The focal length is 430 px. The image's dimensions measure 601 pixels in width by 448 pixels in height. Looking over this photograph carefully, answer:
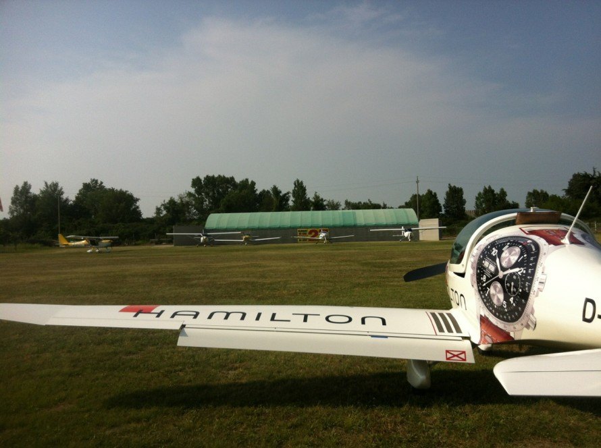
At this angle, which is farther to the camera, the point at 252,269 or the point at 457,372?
the point at 252,269

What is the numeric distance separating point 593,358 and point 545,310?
714 mm

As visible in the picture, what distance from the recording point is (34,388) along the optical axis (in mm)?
4902

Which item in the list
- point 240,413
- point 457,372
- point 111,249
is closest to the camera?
point 240,413

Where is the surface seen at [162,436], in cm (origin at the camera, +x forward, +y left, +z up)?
(368, 118, -182)

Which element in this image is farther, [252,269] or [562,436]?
[252,269]

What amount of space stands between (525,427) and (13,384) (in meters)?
5.48

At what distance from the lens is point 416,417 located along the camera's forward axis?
156 inches

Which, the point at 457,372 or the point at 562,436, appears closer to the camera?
the point at 562,436

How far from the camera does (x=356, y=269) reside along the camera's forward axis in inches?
695

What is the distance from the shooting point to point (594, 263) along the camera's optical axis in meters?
3.16

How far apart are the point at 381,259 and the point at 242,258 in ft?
30.0

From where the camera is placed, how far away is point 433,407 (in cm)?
420

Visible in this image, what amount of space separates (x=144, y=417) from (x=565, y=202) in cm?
697

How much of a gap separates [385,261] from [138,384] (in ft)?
57.7

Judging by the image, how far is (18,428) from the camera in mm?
3865

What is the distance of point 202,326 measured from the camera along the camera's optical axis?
12.7ft

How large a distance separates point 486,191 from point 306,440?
7664 centimetres

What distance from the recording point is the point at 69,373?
543 cm

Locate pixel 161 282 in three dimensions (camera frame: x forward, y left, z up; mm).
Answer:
(14625, 4746, -1988)

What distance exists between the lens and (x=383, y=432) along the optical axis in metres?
3.69

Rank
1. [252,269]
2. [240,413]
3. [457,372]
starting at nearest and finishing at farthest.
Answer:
[240,413] < [457,372] < [252,269]

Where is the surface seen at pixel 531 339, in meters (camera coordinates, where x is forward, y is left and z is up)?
(3.41, -1.83, -0.92)
